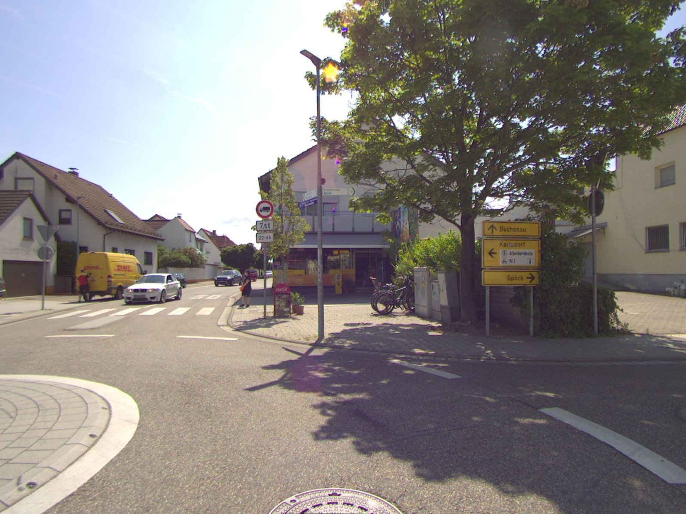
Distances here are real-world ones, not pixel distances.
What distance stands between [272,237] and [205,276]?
4305cm

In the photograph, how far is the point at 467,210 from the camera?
34.1 feet

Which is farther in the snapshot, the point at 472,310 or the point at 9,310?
the point at 9,310

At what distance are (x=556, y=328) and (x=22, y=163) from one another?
36.7 m

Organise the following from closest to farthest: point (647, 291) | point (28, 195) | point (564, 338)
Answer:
1. point (564, 338)
2. point (647, 291)
3. point (28, 195)

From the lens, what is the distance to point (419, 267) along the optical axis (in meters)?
13.3

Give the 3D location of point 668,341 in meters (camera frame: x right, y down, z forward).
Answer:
(6.62, 1.66, 8.81)

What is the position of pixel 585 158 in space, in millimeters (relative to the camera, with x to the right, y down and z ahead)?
(5682, -2221, 10130)

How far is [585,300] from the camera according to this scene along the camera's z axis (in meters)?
10.3

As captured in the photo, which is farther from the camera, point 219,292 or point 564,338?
point 219,292

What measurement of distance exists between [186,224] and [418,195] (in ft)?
166

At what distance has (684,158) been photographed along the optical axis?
19.9 m

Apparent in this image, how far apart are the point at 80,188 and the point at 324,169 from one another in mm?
23609

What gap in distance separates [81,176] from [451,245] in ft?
131

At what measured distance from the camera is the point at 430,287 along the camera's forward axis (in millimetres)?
12682

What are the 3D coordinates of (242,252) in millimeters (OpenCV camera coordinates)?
(-13798, -631, 57313)

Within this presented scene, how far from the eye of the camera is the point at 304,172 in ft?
82.0

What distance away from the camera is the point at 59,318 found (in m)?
13.0

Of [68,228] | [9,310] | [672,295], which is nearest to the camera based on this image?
[9,310]

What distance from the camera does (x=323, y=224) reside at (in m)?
23.9

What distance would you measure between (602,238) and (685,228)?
216 inches

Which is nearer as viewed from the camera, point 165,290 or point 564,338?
point 564,338

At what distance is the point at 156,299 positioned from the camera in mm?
20503
